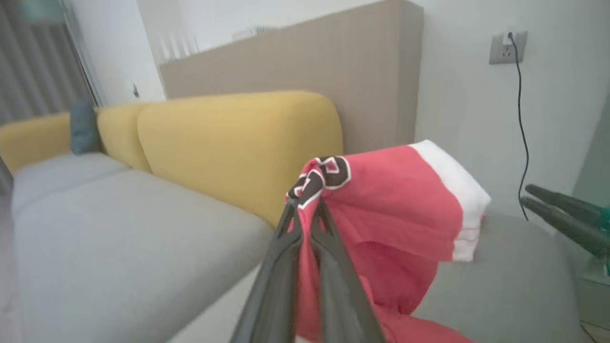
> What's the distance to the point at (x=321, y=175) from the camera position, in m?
I'd estimate 0.094 meters.
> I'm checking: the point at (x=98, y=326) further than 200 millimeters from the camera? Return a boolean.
true
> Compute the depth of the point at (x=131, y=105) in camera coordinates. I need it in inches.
I'd say 57.5 inches.
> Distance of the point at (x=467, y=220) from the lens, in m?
I'd say 0.111 meters.
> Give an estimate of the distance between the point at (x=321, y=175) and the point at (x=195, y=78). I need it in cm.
They're about 148.9 centimeters apart.
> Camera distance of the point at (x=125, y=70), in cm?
Looks like 183.5 centimeters.
